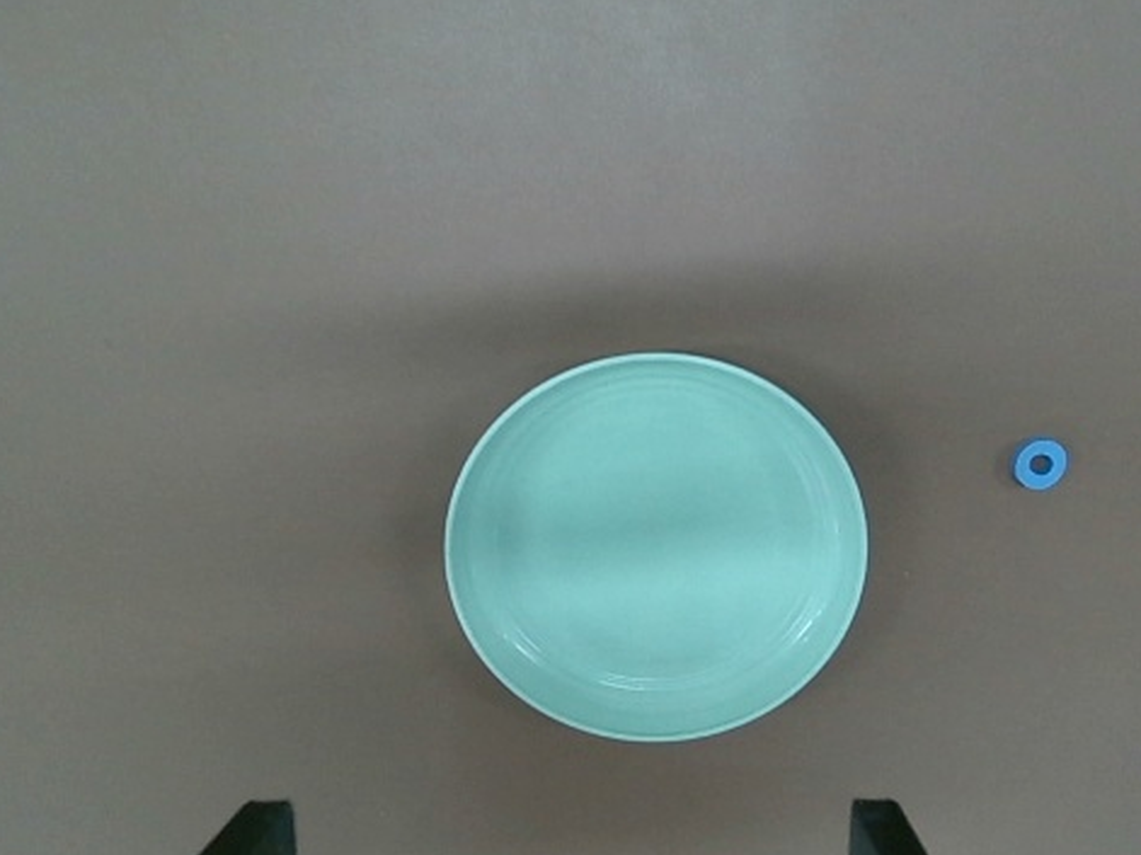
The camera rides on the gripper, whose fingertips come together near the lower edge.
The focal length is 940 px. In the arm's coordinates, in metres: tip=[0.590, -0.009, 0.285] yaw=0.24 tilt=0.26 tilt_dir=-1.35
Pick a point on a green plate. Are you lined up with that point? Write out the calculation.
Green plate: at (657, 543)
Spot straight below the gripper: (613, 390)
Gap right in the image: about 0.020 m
Gap up in the image: about -0.078 m
Image right, in the arm's axes = (cos(yaw), sin(yaw)) = (cos(0.24), sin(0.24)) = (0.971, 0.238)
Image up, in the arm's axes = (-sin(yaw), cos(yaw)) = (-0.238, 0.971)
Move = gap right * image right + gap up * image up = 0.020 * (0.971, 0.238) + (-0.078) * (-0.238, 0.971) = (0.038, -0.071) m
Goal = tip + move = (0.590, -0.009) + (0.038, -0.071) = (0.628, -0.080) m
Distance to move = sqrt(0.038^2 + (-0.071)^2) = 0.081 m
Lined up (within 0.02 m)? 0.081 >= 0.02, so no
